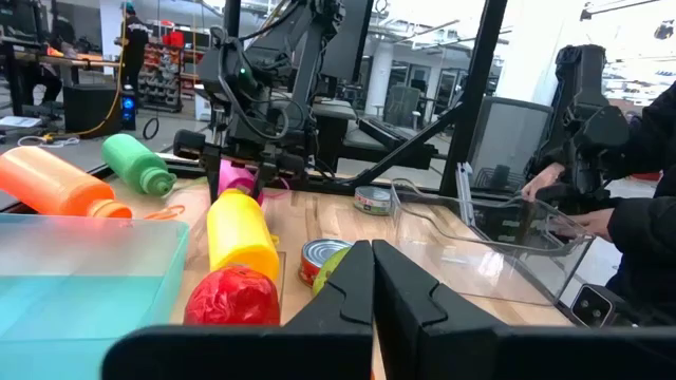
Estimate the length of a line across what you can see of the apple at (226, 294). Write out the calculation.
Actual size ≈ 7.1 cm
Edges: (192, 294), (277, 295)
Size in pixels = √((277 − 192)² + (295 − 294)²) = 85 px
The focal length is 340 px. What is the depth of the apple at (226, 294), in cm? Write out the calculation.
Depth = focal length × actual size / size in pixels = 340 × 7.1 / 85 = 28.4 cm
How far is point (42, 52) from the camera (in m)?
3.478
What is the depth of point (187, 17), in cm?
409.3
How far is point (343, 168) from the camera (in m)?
1.133
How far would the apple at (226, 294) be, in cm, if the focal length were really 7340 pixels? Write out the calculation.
Depth = focal length × actual size / size in pixels = 7340 × 7.1 / 85 = 613.1 cm
